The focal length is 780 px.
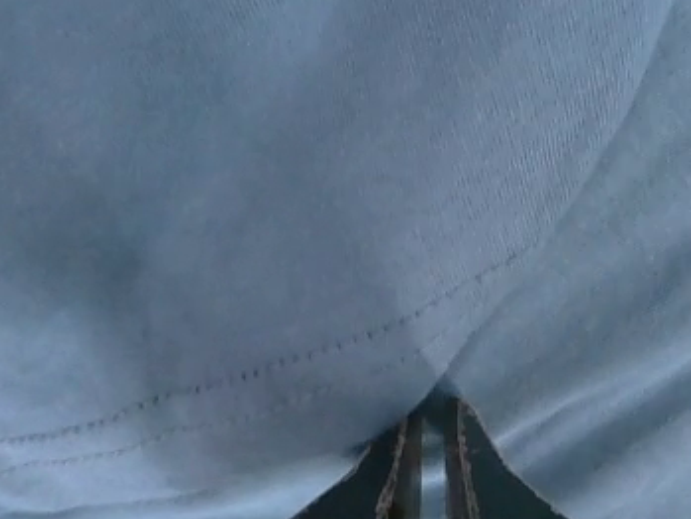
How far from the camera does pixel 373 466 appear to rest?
10.3 cm

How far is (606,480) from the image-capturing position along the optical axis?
14.6cm

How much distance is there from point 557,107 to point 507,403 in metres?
0.053

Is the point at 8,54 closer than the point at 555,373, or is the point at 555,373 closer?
the point at 8,54

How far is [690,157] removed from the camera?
0.115 m

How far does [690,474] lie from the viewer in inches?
5.73

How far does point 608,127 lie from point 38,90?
0.078 meters

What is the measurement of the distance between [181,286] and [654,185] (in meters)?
0.075

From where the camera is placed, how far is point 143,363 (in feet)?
0.419

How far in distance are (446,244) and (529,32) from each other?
0.107 ft

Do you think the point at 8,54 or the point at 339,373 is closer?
the point at 8,54

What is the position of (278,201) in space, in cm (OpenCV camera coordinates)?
(-0.9, -0.8, 11.6)

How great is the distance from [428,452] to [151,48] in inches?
2.59

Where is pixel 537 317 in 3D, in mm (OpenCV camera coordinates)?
(32, 10, 126)

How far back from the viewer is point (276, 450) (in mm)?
134

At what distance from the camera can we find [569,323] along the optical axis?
0.127m

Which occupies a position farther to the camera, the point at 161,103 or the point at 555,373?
the point at 555,373

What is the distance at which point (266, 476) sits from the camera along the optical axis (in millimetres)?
137

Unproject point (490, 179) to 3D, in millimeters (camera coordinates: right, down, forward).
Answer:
(21, -12, 113)

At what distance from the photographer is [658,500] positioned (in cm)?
14.8

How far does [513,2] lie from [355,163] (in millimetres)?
31
